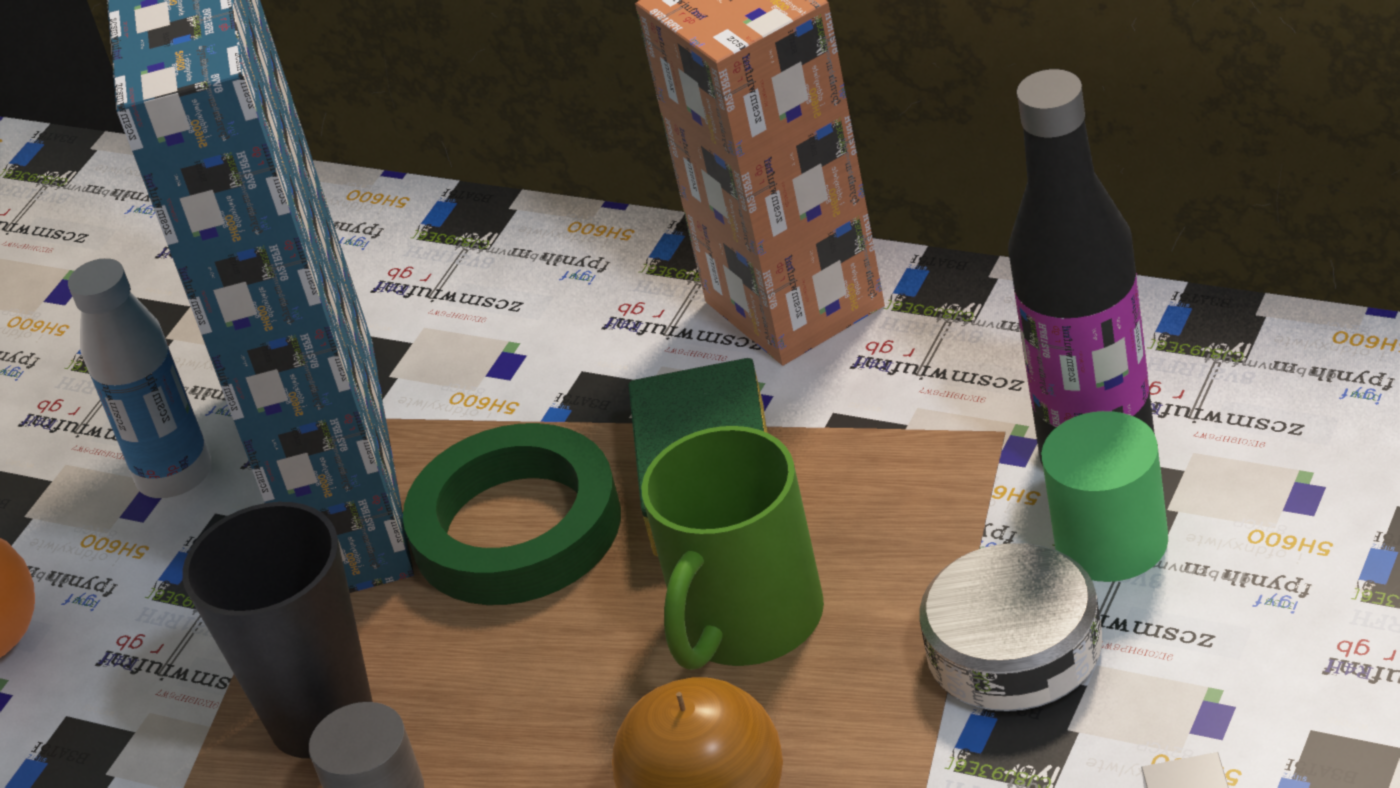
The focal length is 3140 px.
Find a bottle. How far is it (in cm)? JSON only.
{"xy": [1073, 270], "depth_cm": 150.0}
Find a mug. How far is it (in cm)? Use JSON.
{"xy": [738, 568], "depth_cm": 149.9}
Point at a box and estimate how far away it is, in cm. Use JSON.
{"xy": [261, 264], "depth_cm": 149.0}
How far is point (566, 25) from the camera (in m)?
1.984
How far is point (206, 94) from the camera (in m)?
1.425
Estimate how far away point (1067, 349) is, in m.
1.532
